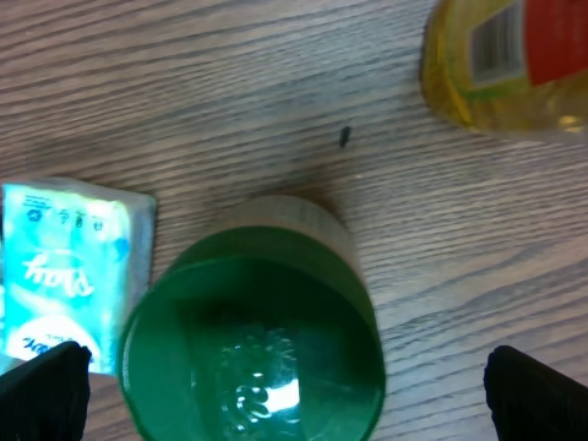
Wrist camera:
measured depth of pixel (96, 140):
0.169m.
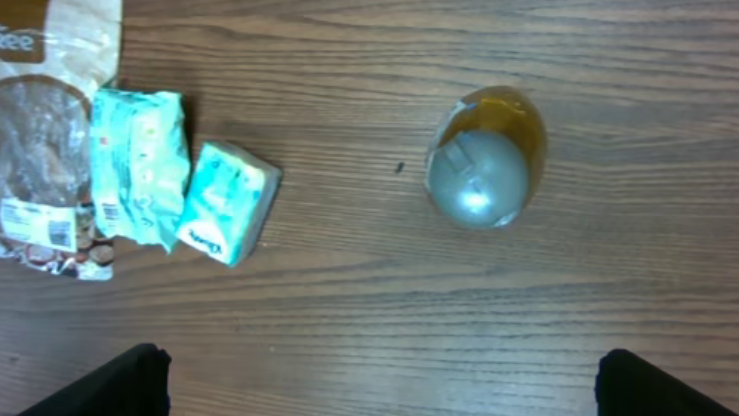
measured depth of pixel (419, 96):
0.309m.
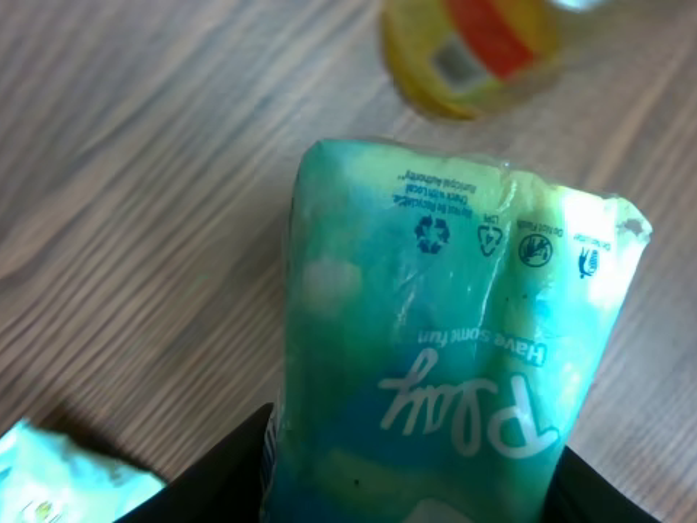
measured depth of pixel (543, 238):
0.063m.
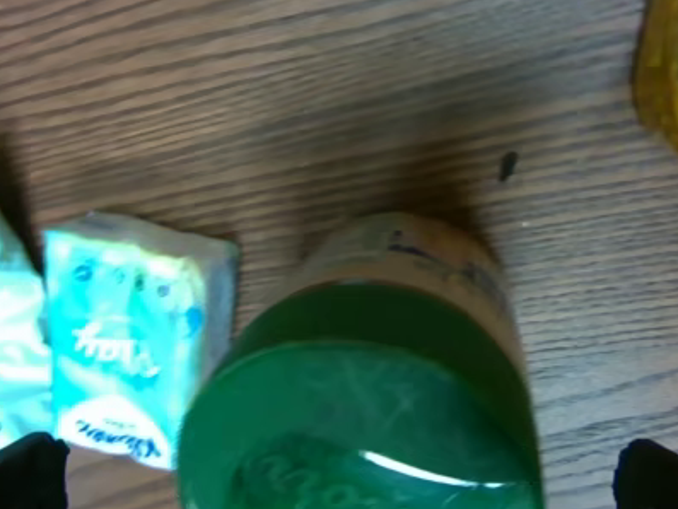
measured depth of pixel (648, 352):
0.161m.
